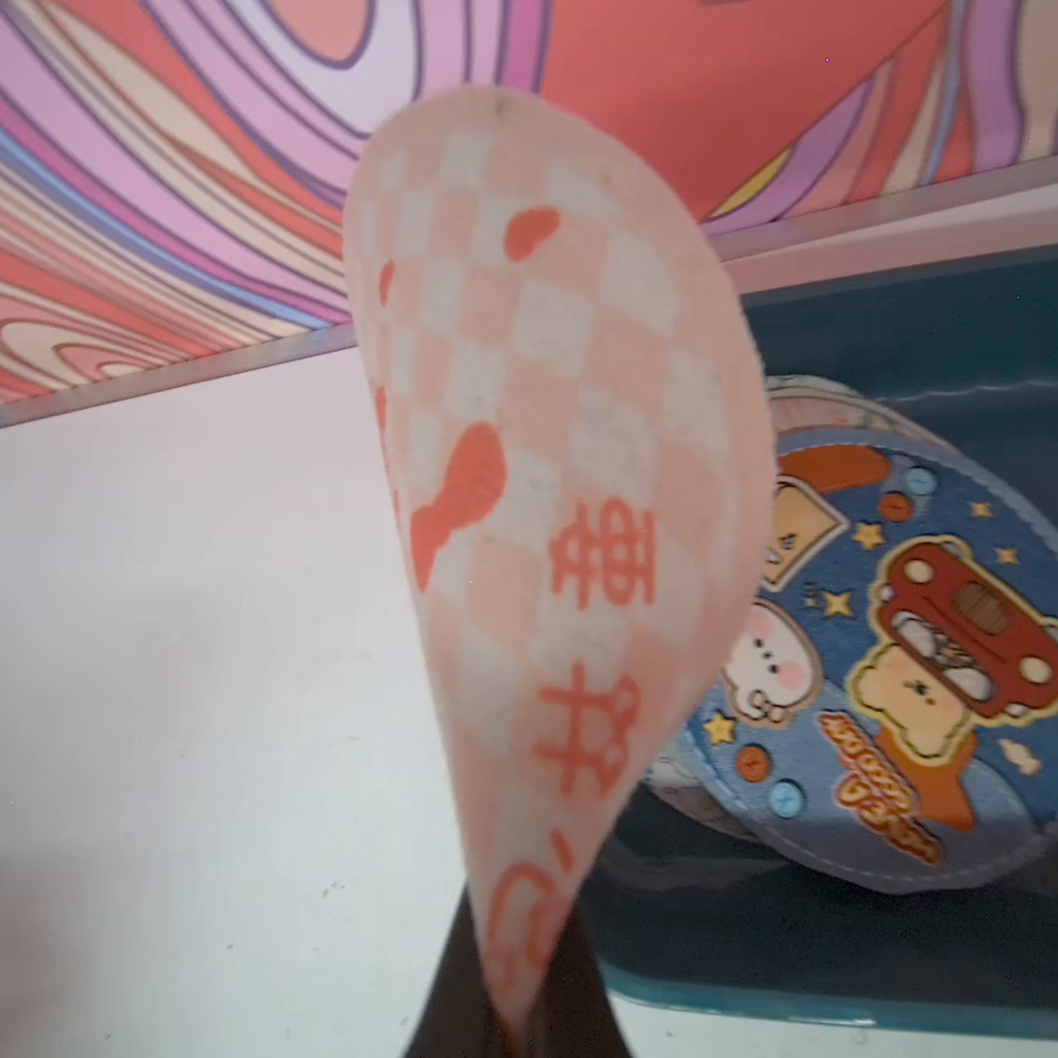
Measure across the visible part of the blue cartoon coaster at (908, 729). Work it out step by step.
True size: about 16.6 cm
Opposite edges: (854, 882), (992, 475)
Size in pixels = sqrt((992 - 854)^2 + (882 - 475)^2) = 430 px
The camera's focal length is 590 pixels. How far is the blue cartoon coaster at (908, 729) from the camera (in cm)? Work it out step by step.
Depth = focal length * true size / size in pixels = 590 * 16.6 / 430 = 22.8 cm
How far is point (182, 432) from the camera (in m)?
0.401
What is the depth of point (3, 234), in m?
0.348
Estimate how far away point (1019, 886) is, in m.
0.228
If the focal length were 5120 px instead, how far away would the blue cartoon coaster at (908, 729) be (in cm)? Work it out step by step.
Depth = focal length * true size / size in pixels = 5120 * 16.6 / 430 = 197.7 cm
